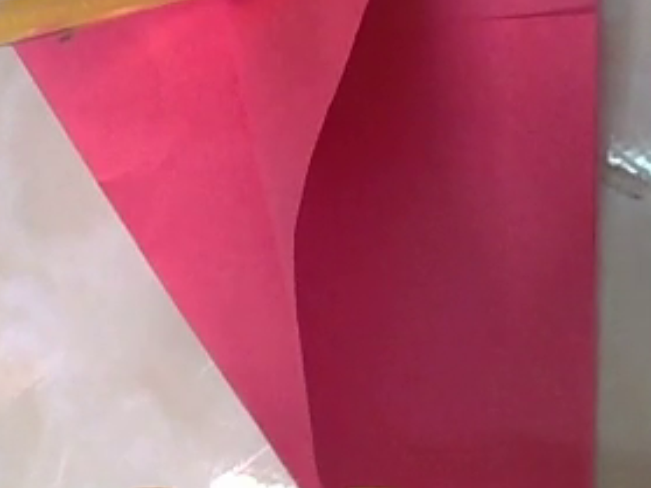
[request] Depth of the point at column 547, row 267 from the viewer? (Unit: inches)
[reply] 4.3
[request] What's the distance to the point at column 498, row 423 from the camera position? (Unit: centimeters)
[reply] 11.3
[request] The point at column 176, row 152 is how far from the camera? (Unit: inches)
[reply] 5.3
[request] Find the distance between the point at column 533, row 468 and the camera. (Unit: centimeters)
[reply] 11.2
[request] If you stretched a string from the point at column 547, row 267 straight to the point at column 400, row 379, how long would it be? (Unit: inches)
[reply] 0.9
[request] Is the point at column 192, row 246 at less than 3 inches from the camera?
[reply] No
